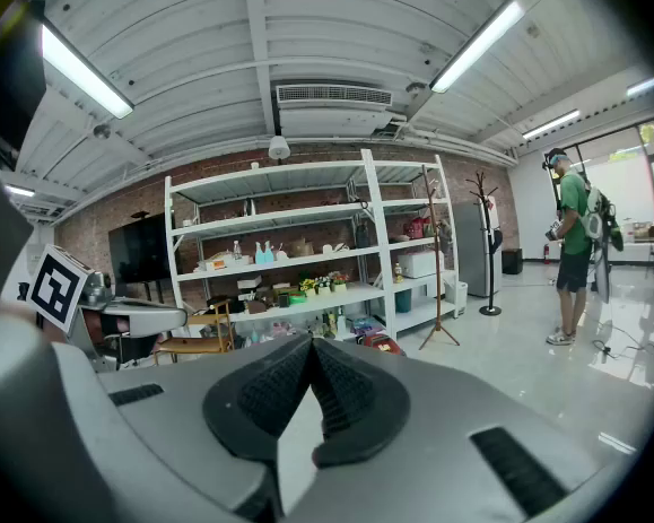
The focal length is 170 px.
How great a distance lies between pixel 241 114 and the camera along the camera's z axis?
1.55 meters

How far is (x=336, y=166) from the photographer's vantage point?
145.2cm

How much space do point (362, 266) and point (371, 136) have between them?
182.0 cm

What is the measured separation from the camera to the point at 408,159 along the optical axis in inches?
91.35

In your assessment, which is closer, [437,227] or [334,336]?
[437,227]

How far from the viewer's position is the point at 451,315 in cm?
192.5

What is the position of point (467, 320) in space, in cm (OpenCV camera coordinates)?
(170.3, 71.5, 171.4)

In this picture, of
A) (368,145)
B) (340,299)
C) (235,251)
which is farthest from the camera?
(368,145)

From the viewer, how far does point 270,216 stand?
136.1 centimetres

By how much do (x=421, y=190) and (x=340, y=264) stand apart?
1718 mm

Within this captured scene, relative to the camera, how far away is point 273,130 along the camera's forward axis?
5.779ft

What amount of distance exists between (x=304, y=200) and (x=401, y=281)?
1.48m

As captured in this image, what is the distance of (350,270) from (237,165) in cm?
201.5

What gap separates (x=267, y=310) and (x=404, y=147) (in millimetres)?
2998

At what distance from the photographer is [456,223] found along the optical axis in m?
2.38

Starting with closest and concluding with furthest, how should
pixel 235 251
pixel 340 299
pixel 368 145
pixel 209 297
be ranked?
pixel 235 251 → pixel 340 299 → pixel 209 297 → pixel 368 145

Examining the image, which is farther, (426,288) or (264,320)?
(426,288)

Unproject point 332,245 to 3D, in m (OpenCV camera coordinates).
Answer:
(0.072, -0.200, 2.149)

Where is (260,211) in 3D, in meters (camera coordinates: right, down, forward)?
(-0.813, -0.610, 1.945)

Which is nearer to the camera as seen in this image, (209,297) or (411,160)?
(209,297)

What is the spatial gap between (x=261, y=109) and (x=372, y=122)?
1370mm

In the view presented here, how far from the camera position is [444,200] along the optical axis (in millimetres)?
1689

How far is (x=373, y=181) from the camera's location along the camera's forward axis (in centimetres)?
151.8
